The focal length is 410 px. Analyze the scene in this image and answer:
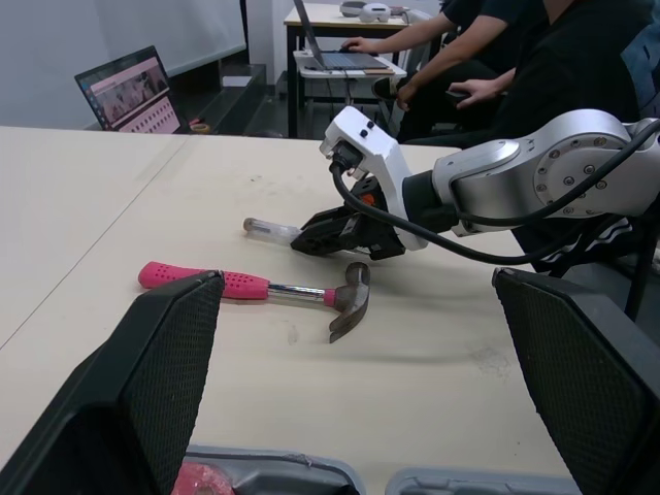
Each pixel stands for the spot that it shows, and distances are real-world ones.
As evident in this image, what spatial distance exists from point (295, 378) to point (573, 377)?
7.93 inches

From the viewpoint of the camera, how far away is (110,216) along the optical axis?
40.6cm

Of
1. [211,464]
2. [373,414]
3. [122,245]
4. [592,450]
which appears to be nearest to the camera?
[592,450]

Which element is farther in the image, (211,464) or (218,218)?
(218,218)

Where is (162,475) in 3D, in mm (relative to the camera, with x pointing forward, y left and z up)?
(68, 28, -39)

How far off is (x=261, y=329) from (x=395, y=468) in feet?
0.413

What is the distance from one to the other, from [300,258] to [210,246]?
82 millimetres

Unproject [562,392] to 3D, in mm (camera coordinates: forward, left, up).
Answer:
(74, -43, -27)

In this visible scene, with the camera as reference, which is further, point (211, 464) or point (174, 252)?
point (174, 252)

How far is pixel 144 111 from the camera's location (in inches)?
35.10

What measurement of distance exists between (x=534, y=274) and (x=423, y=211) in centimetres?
20.1

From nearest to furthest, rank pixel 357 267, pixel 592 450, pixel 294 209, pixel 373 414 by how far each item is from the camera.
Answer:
pixel 592 450, pixel 373 414, pixel 357 267, pixel 294 209

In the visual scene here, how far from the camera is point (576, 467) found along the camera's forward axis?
71 mm

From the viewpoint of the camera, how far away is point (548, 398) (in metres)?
0.079

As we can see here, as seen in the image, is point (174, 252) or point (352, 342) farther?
point (174, 252)

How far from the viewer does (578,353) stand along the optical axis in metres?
0.070

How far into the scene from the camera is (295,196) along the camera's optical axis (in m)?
0.445

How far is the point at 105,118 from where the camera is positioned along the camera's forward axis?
2.482 ft

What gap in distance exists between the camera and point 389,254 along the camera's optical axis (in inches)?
12.84

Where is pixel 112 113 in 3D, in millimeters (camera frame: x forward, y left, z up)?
(781, 414, 253)

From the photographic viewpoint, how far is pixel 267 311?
0.982 feet

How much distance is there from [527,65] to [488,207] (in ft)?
2.536

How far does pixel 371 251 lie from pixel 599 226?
158mm
